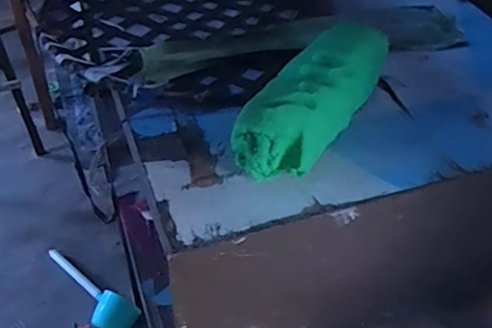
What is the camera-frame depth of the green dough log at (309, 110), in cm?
50.5
